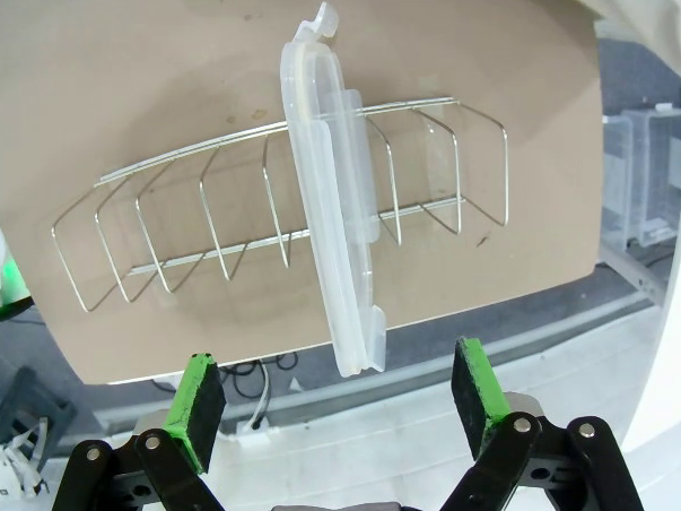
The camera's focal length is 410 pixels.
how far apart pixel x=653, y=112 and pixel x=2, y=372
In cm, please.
302
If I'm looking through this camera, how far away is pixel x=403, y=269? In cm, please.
37
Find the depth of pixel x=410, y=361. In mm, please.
1645
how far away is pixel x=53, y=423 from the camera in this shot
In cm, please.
145
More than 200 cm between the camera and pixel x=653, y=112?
no
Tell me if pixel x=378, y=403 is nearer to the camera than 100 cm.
no
